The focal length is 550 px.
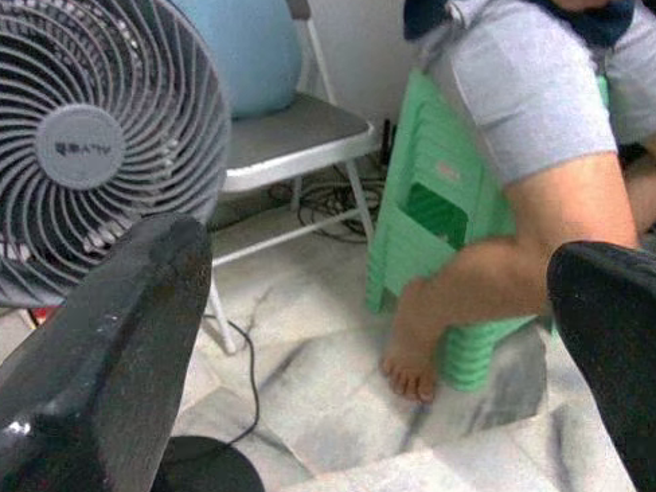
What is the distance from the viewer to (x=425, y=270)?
3.412 feet

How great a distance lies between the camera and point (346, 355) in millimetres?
1106

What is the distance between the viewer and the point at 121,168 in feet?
1.396

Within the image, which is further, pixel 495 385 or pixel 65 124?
pixel 495 385

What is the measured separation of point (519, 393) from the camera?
3.405ft

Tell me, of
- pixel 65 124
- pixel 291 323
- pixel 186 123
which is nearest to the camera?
pixel 65 124

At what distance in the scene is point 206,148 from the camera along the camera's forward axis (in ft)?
1.538

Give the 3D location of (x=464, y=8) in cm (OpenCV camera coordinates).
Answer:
(17.9, -31.2, 69.5)

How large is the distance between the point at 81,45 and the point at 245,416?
2.472ft

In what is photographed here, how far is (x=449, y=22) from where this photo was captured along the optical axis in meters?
0.718

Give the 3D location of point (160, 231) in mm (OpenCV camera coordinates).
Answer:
(-26, -2, 88)

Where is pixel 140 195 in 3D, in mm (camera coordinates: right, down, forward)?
(-153, -42, 450)

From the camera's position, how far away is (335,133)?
1071mm

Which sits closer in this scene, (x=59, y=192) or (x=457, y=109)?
(x=59, y=192)

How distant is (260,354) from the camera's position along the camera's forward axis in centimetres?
110.5

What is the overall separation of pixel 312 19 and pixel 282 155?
51.6 centimetres

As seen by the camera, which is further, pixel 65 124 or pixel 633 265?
pixel 65 124

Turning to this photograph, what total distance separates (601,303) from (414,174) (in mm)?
948

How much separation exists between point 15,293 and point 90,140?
0.122 meters

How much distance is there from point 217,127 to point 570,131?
16.42 inches

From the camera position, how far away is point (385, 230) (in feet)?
3.620

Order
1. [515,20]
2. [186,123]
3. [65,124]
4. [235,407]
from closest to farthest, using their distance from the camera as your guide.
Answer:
1. [65,124]
2. [186,123]
3. [515,20]
4. [235,407]

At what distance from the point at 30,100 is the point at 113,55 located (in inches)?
2.62
